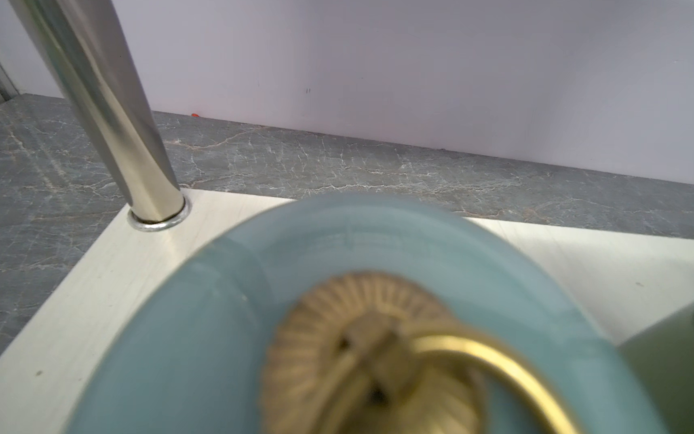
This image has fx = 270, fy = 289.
Question: Could you estimate how far the metal post at (117,119) is from the camera? (Unit: m) Number only.
Answer: 0.112

Question: Of the two, the surface at (539,235) and the surface at (469,11), which one is farther back?
Answer: surface at (469,11)

Question: Depth of the surface at (178,106) from the viewer? (Unit: m) Number only.
Answer: 0.373

Question: Distance from camera to the surface at (482,194): does it exceed 0.24 m?
Answer: Yes

Question: how far the surface at (54,287) from the metal post at (117,119)
(Unit: m) Number only.
Answer: 0.149

Question: Which is farther away in this picture, the surface at (54,287) or the surface at (287,147)?
Answer: surface at (287,147)

